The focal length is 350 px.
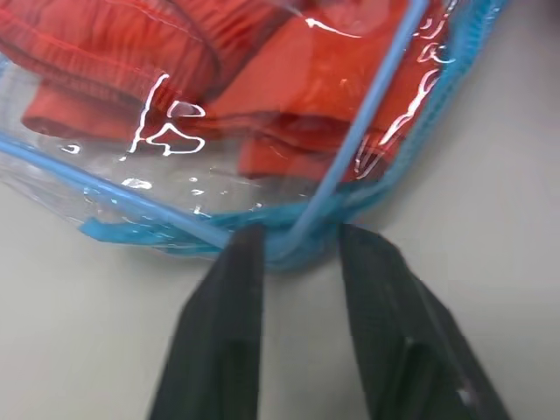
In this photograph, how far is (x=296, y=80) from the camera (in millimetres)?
91

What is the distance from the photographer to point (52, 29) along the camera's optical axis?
11.3cm

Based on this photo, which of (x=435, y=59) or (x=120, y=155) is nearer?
(x=435, y=59)

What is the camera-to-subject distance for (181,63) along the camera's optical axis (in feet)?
0.350

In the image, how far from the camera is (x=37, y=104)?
0.126 metres

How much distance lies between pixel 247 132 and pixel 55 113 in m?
0.077

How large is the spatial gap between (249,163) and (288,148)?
0.013 meters

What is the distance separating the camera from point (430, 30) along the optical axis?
88mm

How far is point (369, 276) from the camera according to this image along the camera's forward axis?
0.073m

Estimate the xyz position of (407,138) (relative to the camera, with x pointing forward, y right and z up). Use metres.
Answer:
(0.090, 0.033, 0.019)

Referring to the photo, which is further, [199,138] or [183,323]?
[199,138]

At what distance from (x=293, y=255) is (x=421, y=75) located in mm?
58

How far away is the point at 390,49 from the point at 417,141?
0.024 metres

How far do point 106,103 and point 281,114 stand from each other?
0.066m

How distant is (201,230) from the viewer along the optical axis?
0.098 m

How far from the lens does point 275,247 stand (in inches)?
3.60

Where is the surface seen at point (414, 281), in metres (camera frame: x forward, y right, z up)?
(0.070, 0.027, -0.014)

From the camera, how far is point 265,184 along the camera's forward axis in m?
0.106

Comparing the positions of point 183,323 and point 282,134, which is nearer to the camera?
point 183,323

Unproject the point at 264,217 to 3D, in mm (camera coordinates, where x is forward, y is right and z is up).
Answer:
(96, -4, -2)
